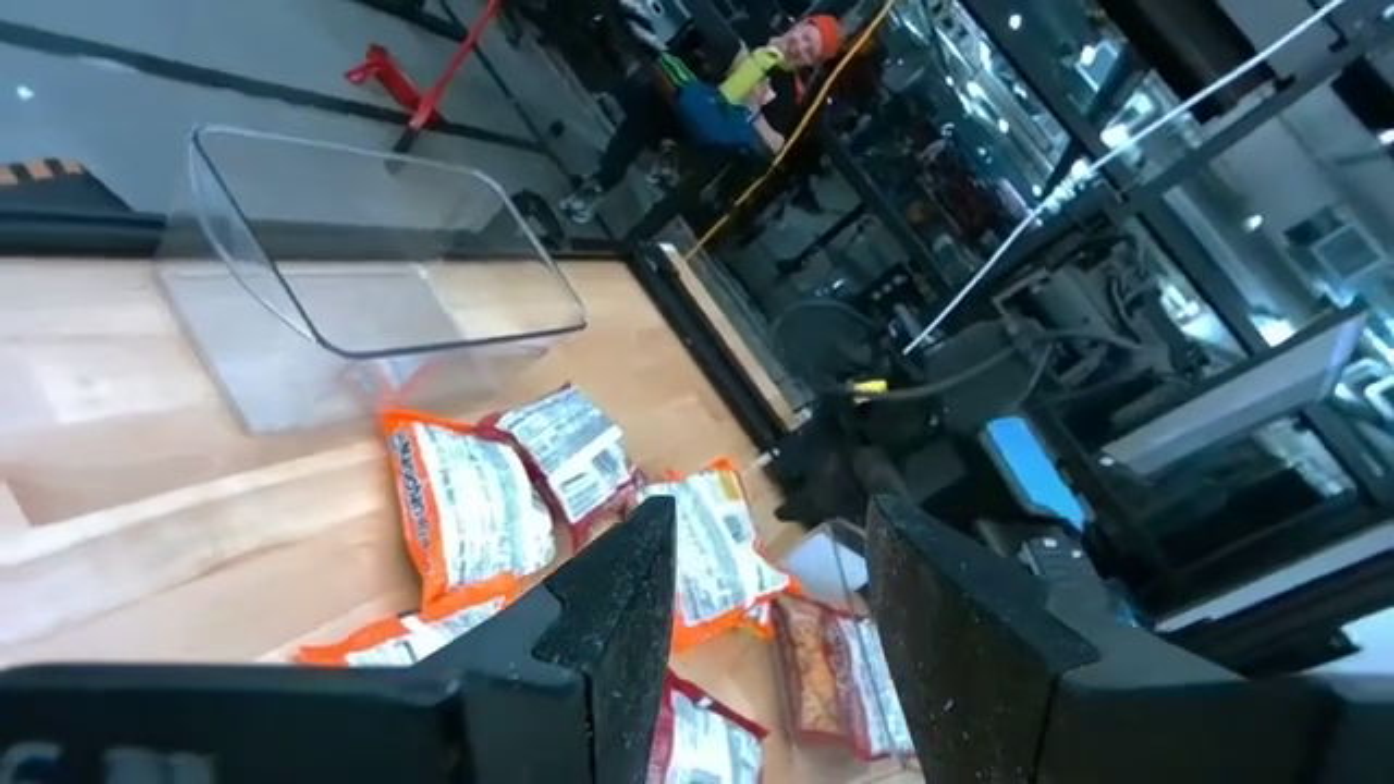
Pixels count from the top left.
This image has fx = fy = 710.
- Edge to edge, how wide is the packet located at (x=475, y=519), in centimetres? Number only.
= 8.0
